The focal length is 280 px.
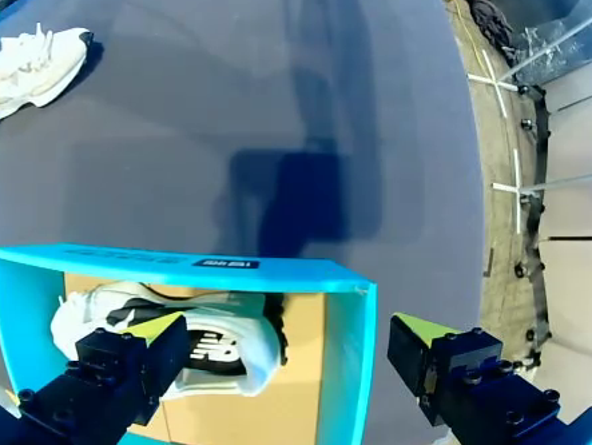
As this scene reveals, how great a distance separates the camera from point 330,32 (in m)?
0.337

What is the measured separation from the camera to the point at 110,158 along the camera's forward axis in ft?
1.004

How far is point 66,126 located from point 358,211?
43.8 cm

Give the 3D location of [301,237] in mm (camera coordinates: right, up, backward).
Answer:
(6, -17, -324)

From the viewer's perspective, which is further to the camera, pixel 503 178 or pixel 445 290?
pixel 503 178

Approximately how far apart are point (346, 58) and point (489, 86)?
1.487 m

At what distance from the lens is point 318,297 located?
0.316 metres

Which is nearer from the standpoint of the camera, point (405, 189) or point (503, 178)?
point (405, 189)

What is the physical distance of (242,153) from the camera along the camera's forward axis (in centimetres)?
32.1

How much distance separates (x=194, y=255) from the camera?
291 millimetres

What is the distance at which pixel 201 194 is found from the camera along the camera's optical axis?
0.316 metres

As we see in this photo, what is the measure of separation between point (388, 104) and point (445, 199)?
14.9 centimetres

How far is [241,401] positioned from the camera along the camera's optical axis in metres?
0.304

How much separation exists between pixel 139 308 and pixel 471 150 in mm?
471

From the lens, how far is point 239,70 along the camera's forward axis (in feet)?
1.065

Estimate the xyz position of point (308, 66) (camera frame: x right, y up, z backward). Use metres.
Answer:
(0.017, 0.206, -0.332)
